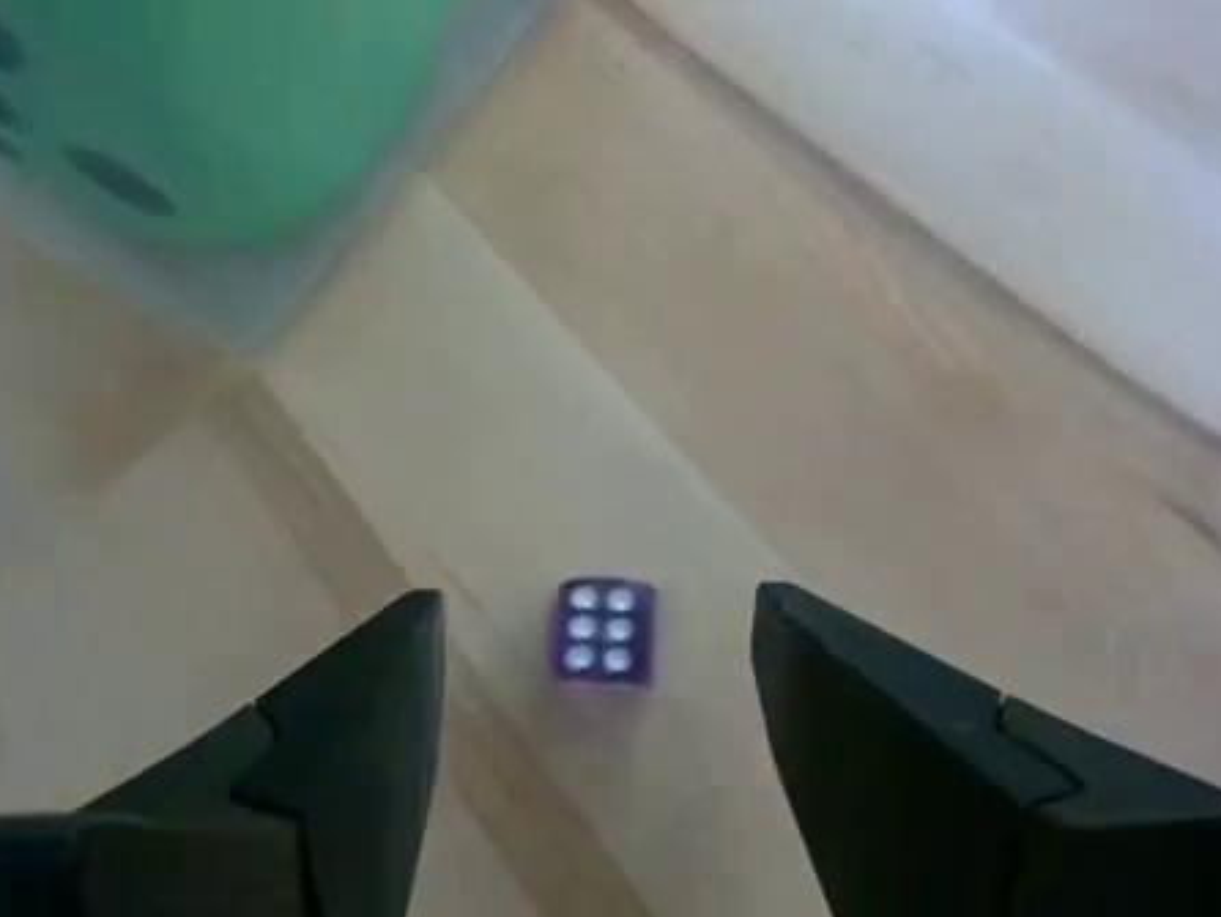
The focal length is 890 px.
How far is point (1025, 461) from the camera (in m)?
0.127
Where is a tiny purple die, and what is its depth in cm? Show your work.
Position in the image: (600, 625)
Opposite edges: (600, 684), (604, 580)
Apparent span = √((604 − 600)² + (684 − 580)²) = 104 px
Actual span ≈ 1.4 cm
Depth = focal length × actual span / apparent span = 890 × 1.4 / 104 = 12.0 cm
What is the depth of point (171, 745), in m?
0.137
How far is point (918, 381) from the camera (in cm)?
13.3
